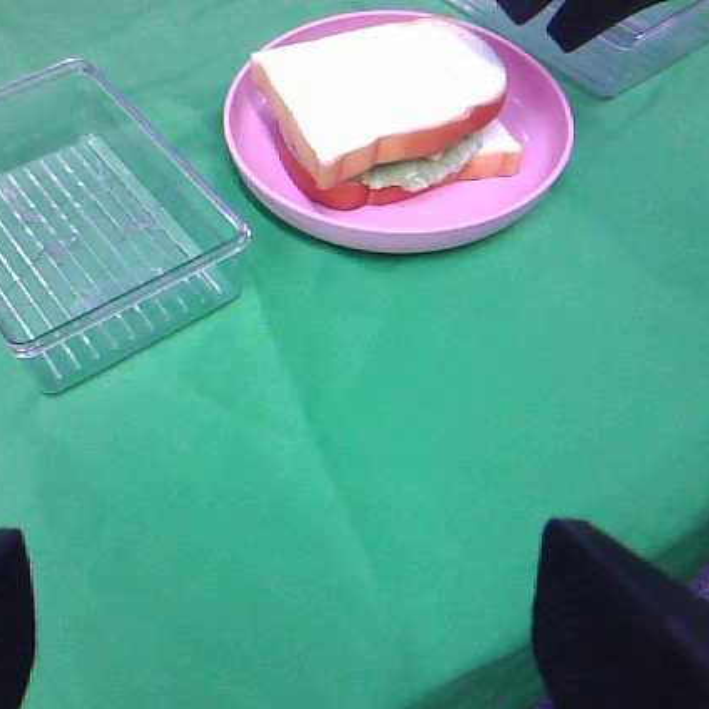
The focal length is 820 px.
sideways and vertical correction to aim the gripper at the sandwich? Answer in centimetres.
right: 6.6 and up: 4.1
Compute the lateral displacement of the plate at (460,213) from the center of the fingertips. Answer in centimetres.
right: 11.2
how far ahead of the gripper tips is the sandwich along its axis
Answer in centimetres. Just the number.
39.2
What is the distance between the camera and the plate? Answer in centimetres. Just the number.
48.9
